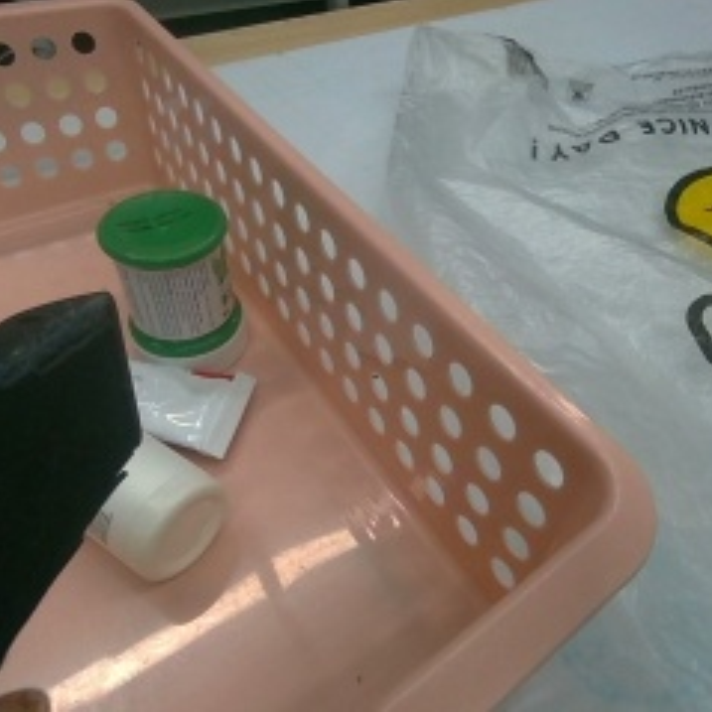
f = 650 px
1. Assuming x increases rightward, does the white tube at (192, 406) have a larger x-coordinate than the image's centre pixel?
no
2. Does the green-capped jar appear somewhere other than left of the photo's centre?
no
